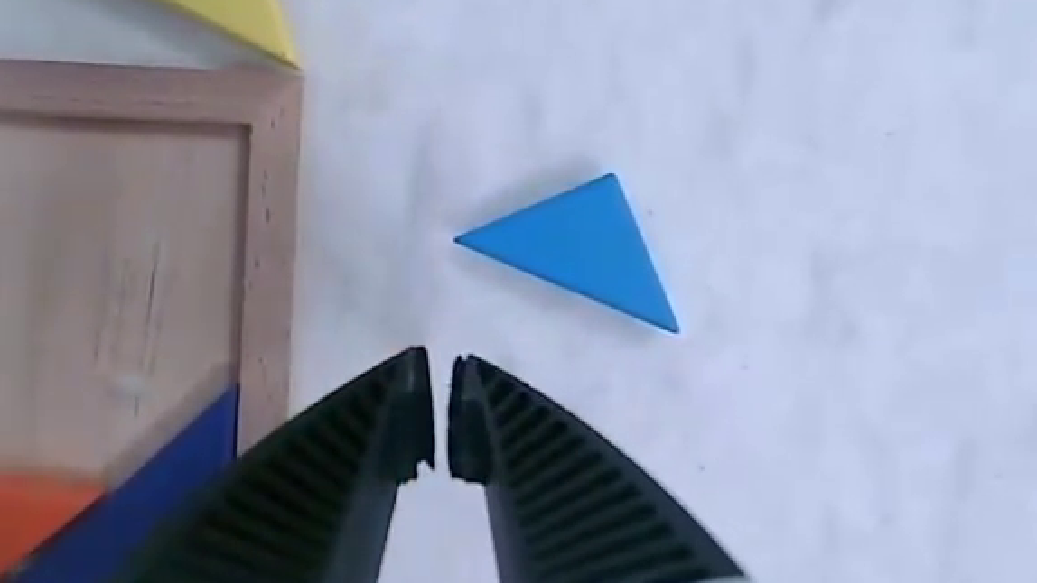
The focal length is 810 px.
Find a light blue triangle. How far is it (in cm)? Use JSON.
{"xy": [577, 251], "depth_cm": 16.2}
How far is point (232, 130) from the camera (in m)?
0.168
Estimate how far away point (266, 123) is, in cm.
16.6
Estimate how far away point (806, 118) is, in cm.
16.8
